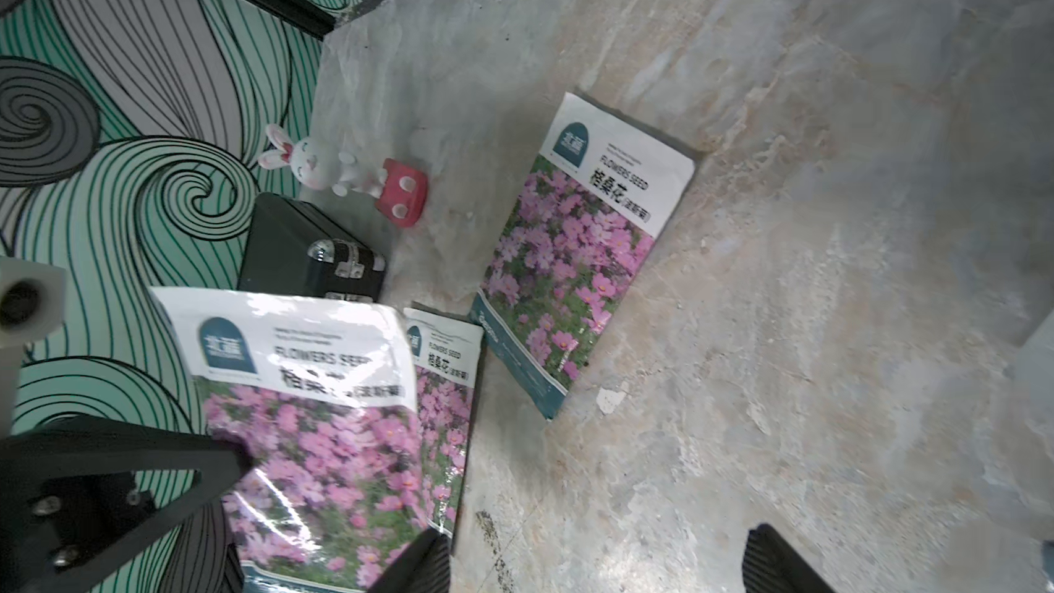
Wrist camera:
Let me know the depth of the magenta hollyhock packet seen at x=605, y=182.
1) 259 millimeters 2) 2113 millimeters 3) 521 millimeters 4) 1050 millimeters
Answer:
1)
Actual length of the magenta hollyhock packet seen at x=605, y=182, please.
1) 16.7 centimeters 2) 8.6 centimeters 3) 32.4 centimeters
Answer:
1)
